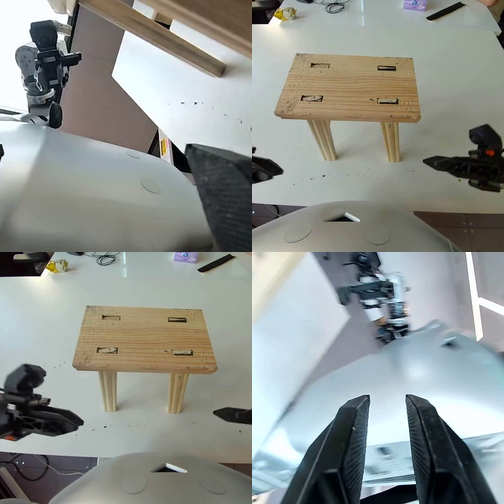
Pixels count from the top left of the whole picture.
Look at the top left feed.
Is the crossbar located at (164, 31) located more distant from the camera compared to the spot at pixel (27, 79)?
Nope.
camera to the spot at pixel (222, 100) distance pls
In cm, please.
31.2 cm.
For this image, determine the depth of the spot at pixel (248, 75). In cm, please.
27.9 cm.
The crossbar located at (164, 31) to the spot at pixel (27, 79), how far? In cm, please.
27.7 cm.
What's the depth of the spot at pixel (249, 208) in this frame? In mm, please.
64 mm.
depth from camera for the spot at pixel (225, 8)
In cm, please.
11.8 cm.
